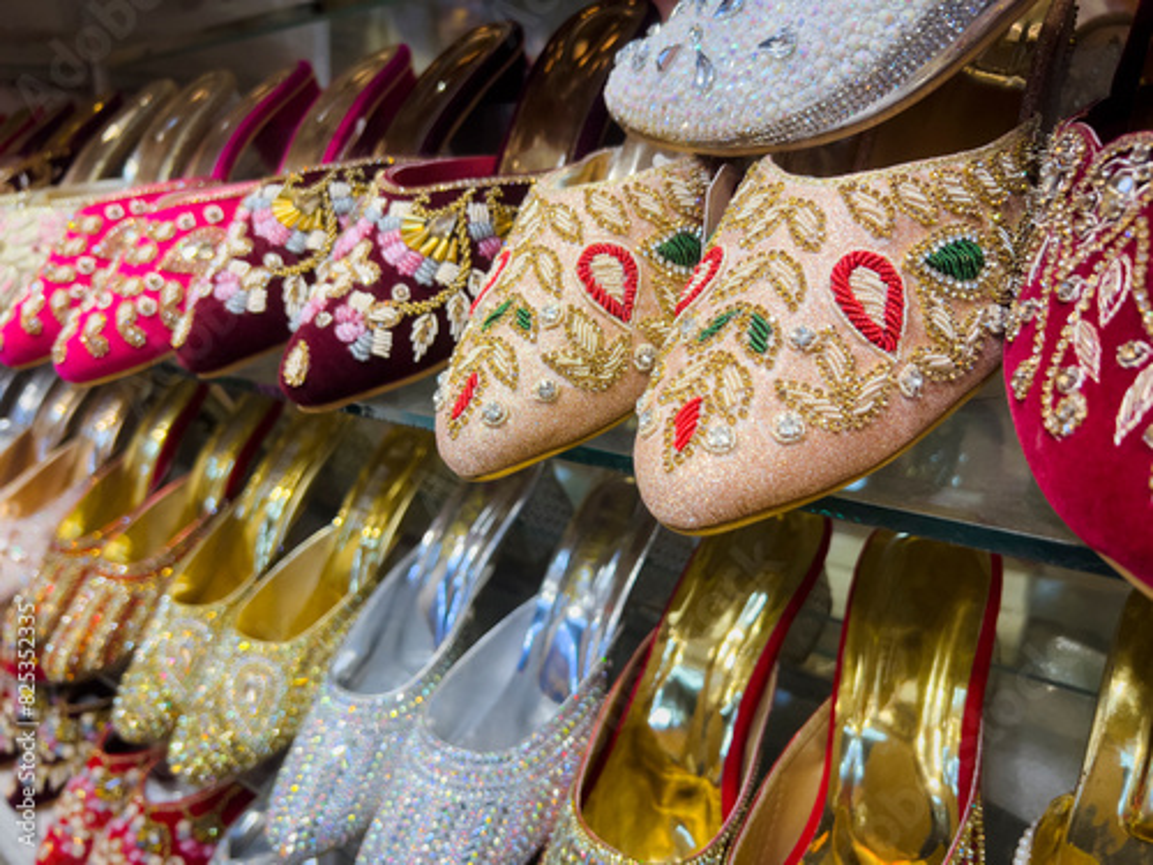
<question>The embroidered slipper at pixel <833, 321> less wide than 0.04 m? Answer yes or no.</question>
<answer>No</answer>
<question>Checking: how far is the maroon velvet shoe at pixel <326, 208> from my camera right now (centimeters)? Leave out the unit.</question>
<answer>52.6</answer>
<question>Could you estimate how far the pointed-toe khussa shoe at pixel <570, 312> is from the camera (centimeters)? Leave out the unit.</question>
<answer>40.2</answer>
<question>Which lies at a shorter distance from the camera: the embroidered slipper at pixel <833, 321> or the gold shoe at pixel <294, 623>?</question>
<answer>embroidered slipper</answer>
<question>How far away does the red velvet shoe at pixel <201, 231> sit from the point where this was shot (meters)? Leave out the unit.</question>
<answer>0.574</answer>
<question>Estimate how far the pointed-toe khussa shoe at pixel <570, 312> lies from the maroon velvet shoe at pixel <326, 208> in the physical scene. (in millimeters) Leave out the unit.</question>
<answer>168</answer>
